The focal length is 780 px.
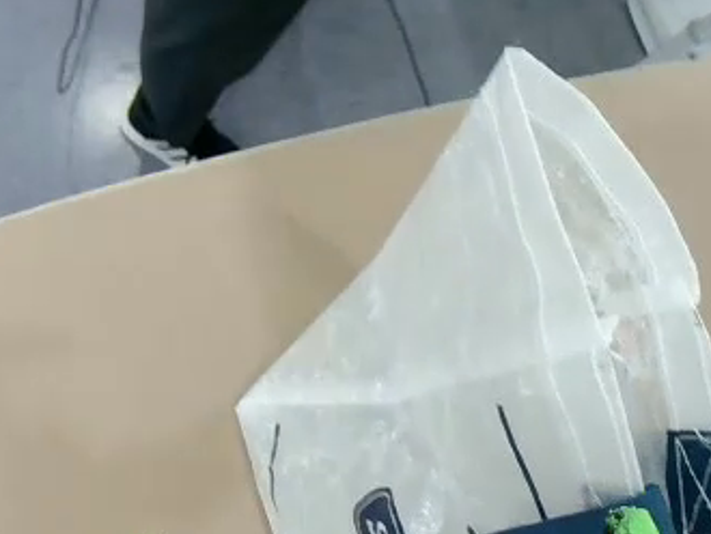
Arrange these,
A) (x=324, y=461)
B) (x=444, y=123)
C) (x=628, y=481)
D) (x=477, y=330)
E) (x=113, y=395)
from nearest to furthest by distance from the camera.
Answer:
(x=628, y=481)
(x=477, y=330)
(x=324, y=461)
(x=113, y=395)
(x=444, y=123)

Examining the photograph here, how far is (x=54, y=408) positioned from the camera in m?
0.419

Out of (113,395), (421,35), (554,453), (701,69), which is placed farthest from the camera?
(421,35)

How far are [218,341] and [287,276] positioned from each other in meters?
0.057

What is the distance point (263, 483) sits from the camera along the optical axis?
0.432 meters

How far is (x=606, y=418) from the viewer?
0.634ft

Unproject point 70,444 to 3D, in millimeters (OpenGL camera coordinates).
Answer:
(-164, -98, -416)

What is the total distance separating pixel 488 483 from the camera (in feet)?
0.810

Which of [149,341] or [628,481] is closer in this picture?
[628,481]

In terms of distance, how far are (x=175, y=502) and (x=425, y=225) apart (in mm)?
239

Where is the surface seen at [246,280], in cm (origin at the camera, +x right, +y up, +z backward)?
(-6.4, -0.8, -45.9)

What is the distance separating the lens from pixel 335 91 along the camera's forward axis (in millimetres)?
1482

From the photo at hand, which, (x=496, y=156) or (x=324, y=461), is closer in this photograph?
(x=496, y=156)

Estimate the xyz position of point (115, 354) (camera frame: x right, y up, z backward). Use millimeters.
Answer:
(-139, -48, -433)

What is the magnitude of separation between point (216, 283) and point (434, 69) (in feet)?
3.916

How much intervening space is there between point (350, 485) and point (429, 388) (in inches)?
3.42

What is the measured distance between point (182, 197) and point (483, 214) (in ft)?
0.867

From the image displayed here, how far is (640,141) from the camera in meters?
0.550

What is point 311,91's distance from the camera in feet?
4.819

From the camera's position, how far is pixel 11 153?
50.37 inches

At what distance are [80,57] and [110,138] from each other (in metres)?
0.173

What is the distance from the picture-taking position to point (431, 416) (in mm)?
276

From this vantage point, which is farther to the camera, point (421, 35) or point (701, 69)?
point (421, 35)
